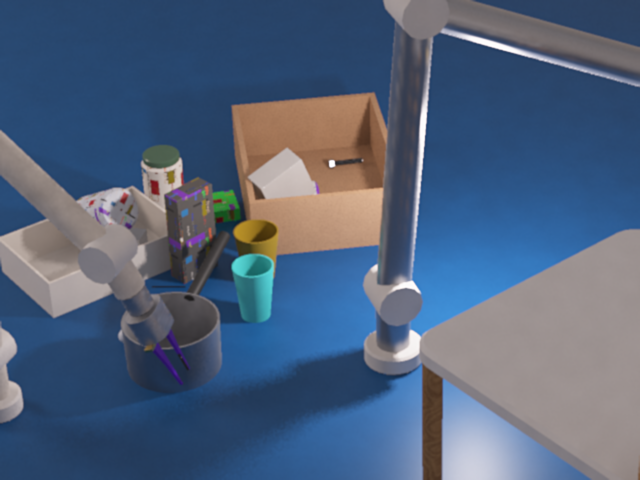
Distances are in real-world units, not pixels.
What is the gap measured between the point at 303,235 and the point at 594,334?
1.099m

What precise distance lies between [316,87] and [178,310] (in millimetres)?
987

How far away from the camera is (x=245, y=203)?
132.00 inches

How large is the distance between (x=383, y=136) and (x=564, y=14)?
93.1cm

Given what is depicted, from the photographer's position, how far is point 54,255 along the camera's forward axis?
3280 mm

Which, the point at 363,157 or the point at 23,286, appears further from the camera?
the point at 363,157

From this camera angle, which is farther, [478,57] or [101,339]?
[478,57]

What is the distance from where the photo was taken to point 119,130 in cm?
370.3

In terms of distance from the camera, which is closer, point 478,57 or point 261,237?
point 261,237

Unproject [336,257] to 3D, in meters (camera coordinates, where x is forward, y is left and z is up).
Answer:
(3.245, -0.032, -0.034)

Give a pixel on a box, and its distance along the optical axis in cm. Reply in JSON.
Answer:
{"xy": [189, 227], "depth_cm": 313.7}

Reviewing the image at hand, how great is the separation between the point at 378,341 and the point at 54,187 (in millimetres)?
685

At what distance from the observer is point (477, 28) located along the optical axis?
103.05 inches

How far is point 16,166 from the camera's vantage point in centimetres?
253.0

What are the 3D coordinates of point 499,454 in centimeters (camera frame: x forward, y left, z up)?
(273.8, -29.0, -34.6)

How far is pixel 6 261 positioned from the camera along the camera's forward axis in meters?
3.207

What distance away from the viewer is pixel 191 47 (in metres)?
4.039

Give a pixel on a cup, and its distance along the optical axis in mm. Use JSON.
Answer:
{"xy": [254, 286], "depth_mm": 3018}

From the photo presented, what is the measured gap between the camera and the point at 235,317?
308.8 cm
